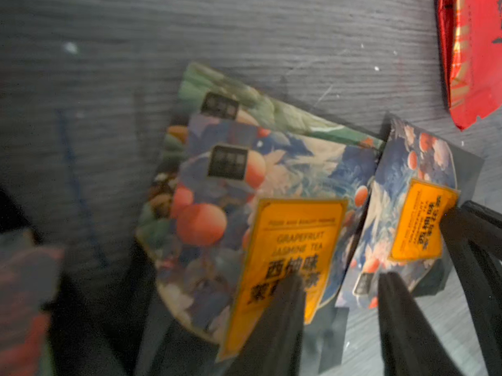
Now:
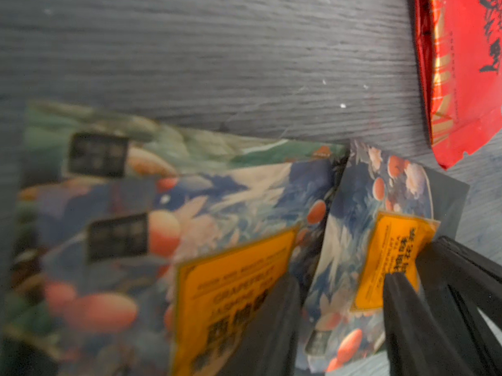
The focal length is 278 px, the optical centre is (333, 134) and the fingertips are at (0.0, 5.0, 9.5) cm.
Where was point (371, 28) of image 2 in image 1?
[401, 0]
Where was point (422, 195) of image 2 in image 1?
[447, 167]
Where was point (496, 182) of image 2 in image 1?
[501, 149]
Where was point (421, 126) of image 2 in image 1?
[440, 92]
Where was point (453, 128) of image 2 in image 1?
[468, 93]
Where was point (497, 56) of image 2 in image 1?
out of view
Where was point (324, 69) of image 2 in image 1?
[363, 35]
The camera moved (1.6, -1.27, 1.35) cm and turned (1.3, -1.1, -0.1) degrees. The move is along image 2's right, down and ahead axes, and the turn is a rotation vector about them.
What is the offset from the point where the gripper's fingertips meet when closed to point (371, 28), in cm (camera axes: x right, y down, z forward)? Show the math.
In image 1: (401, 0)
Lens distortion: small
Corrected for the turn = (401, 0) rotated by (-1.3, 1.1, 0.1) degrees = (406, 7)
Parallax in x = 406 − 371 = 35 px
Pixels from centre = 406 − 333 = 73 px
Depth = (focal length × move right − pixels from centre × move ahead) ÷ parallax = (278 × 1.6 − 73 × 1.35) ÷ 35 = (444.8 − 98.55) ÷ 35 = 346.25 ÷ 35 = 9.9 cm
Right of the camera ≈ 1.4 cm
Down from the camera ≈ -3.5 cm
Offset = (right, down, depth) − fingertips = (1.4, -3.5, 9.9) − (0.0, 5.0, 9.5) = (1.4, -8.5, 0.4) cm
Would the fingertips close on that exact spot? no
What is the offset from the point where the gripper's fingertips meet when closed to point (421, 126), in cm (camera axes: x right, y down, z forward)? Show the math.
In image 1: (440, 92)
Lens distortion: small, but non-square pixels can throw off triangulation
Estimated depth ≈ 12.2 cm
Right of the camera = (x − centre x) × depth ÷ focal length = (421 − 333) × 12.2 ÷ 278 = 3.9 cm
Down from the camera = (y − centre y) × depth ÷ focal length = (126 − 134) × 12.2 ÷ 278 = -0.4 cm
Offset = (right, down, depth) − fingertips = (3.9, -0.4, 12.2) − (0.0, 5.0, 9.5) = (3.9, -5.4, 2.7) cm
Would the fingertips close on that exact spot? no
